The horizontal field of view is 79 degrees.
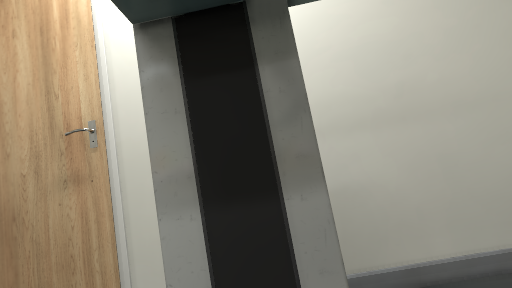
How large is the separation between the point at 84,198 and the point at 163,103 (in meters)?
1.370

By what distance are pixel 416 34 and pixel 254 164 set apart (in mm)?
1485

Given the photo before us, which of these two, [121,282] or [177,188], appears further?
[121,282]

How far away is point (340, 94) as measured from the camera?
1555 mm

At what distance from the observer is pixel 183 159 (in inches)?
19.02

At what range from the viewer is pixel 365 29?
5.225 feet

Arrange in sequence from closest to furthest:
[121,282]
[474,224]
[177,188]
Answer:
[177,188], [474,224], [121,282]

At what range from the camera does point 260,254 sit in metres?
0.452

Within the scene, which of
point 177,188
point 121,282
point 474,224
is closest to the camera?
point 177,188

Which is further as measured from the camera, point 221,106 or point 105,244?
point 105,244

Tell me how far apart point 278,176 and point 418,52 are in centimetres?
143.2

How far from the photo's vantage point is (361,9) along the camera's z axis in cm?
161.0

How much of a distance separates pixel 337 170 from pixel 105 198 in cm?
118.5

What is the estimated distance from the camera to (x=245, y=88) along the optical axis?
1.610ft

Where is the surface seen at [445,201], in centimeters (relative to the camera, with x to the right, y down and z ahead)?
(88.3, 26.8, 143.8)

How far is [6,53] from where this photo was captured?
5.792 ft

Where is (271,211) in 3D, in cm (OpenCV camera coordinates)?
(2.3, 10.1, 46.0)

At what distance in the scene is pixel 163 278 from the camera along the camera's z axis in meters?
1.502

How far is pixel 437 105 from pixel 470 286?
81.4 centimetres

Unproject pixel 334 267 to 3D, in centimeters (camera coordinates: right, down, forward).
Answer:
(11.2, 17.7, 44.1)

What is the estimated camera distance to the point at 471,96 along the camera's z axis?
1.496 meters

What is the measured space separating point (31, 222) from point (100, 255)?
42.0 centimetres
